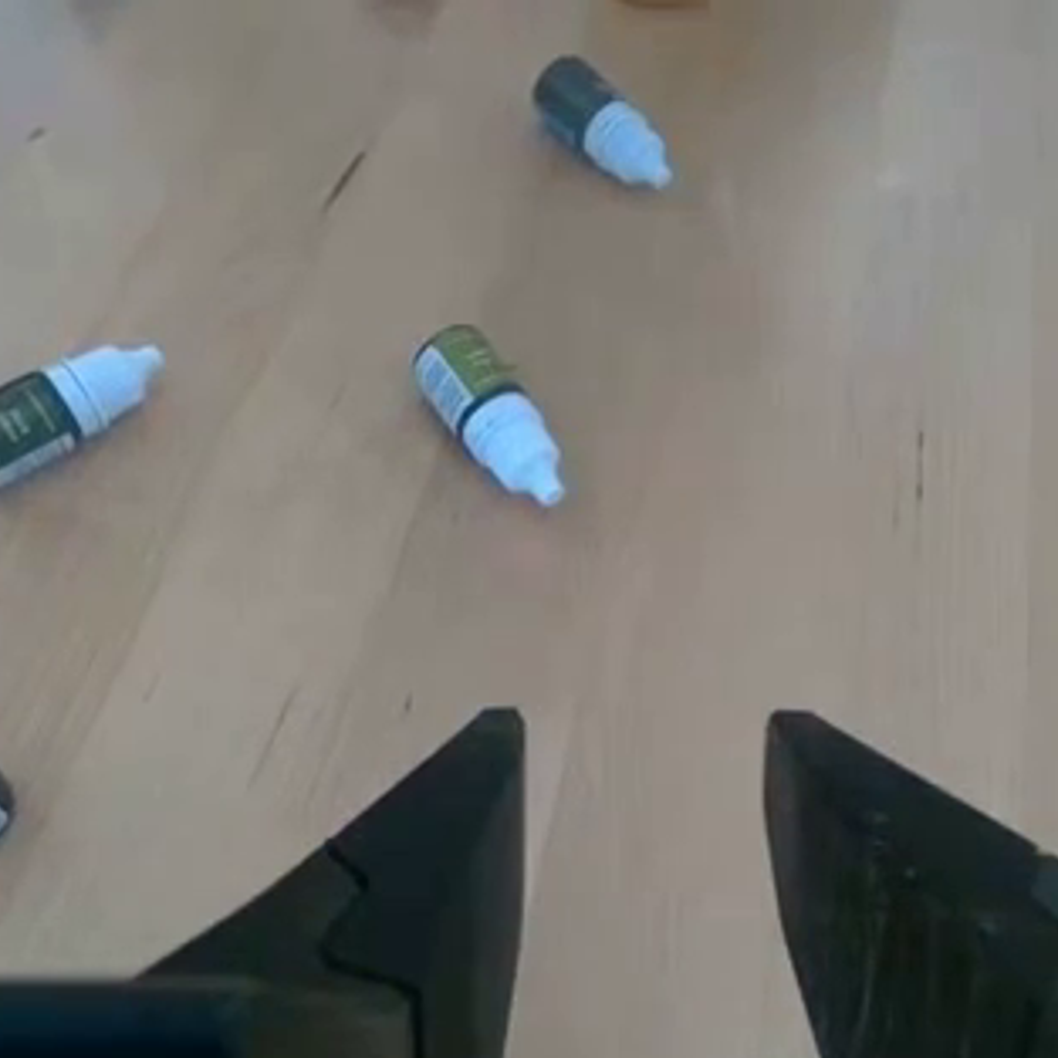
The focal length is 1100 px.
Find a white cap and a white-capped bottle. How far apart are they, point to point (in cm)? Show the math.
White cap: pixel (106, 376), depth ≈ 24.4 cm
White-capped bottle: pixel (464, 376), depth ≈ 24.6 cm
Difference in the image plane ≈ 8.0 cm
Depth difference = 24.6 − 24.4 = 0.2 cm
Distance = √(difference in the image plane² + depth difference²) = √(8.0² + 0.2²) = 8.0 cm
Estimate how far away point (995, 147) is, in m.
0.32
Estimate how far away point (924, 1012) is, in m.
0.07
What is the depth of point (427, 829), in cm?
7.9
